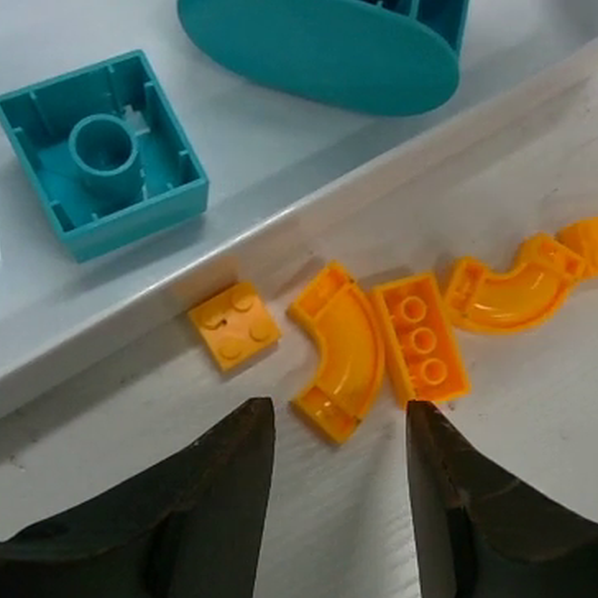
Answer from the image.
- After swapping the small orange brick located at [235, 326] with the orange arch lego located at [331, 309], is the small orange brick located at [235, 326] on the left or right side of the orange arch lego located at [331, 309], as seen by the camera?
- Right.
- Dragging a cursor across the photo from the right edge to the left edge, which would it pass first, the orange arch lego located at [331, 309] or the small orange brick located at [235, 326]?
- The orange arch lego.
